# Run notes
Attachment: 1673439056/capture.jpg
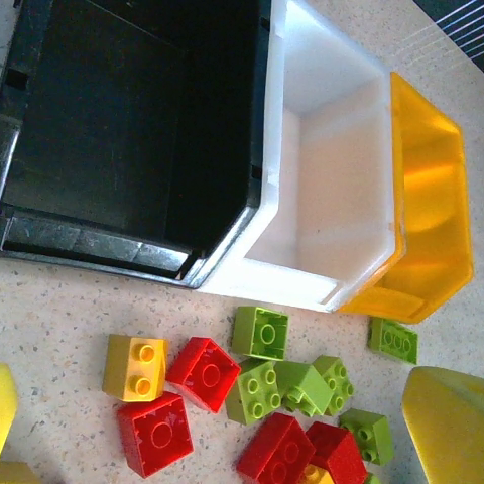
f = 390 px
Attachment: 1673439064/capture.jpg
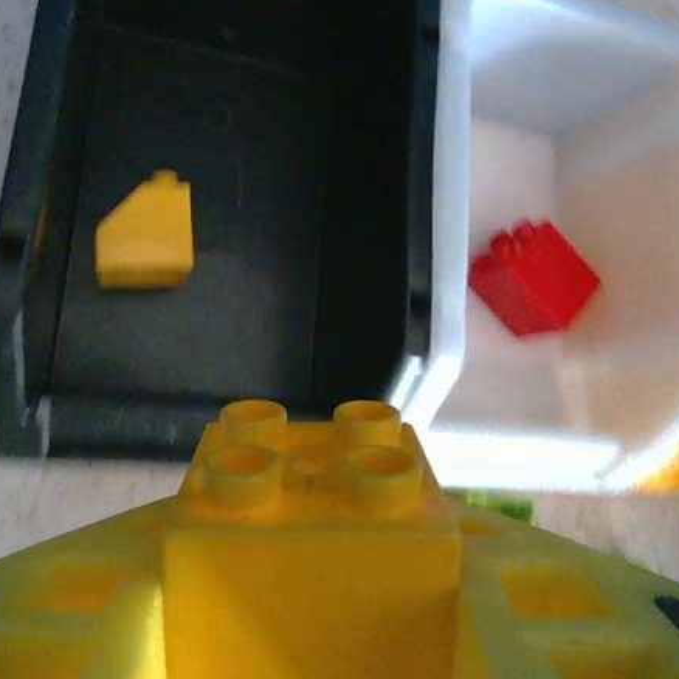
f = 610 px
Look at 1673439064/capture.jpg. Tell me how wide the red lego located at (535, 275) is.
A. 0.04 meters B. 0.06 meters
A
